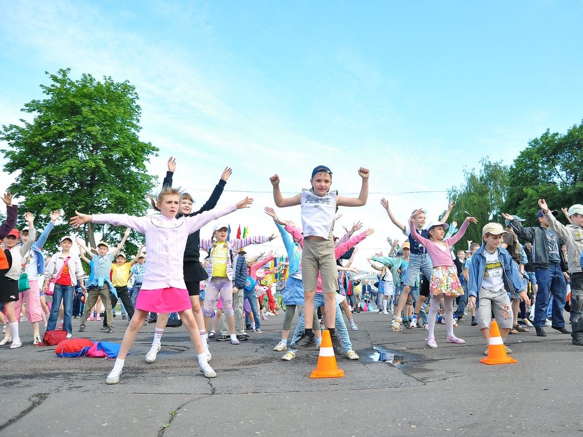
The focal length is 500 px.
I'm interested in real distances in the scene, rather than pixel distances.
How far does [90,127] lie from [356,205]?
2644cm

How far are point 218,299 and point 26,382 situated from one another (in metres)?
4.16

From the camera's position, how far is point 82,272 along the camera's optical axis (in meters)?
10.2

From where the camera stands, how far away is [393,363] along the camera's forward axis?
5.85 m

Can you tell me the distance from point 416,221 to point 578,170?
36900 mm

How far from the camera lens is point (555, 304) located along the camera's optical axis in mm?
8367

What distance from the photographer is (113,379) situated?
15.5 feet

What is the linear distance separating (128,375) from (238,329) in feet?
15.0

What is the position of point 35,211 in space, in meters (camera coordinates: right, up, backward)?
(-14.25, 0.36, -27.78)

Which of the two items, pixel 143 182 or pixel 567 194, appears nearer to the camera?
pixel 143 182

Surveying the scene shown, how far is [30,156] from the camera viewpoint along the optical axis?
29.1m

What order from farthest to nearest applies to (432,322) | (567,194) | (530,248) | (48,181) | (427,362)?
(567,194) → (48,181) → (530,248) → (432,322) → (427,362)

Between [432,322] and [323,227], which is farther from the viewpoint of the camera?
[432,322]

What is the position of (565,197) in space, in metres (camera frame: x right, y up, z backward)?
(20.54, 1.56, -37.47)

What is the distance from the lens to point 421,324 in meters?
11.2

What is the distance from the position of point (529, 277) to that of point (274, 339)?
21.0 feet

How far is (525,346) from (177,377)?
4807mm

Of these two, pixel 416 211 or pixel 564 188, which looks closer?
pixel 416 211

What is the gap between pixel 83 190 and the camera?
96.7 feet

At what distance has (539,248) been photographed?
8.38 m

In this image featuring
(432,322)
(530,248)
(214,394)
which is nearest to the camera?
(214,394)

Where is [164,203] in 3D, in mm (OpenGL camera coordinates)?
(-1360, 156, -5371)

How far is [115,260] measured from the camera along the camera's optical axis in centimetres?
1374
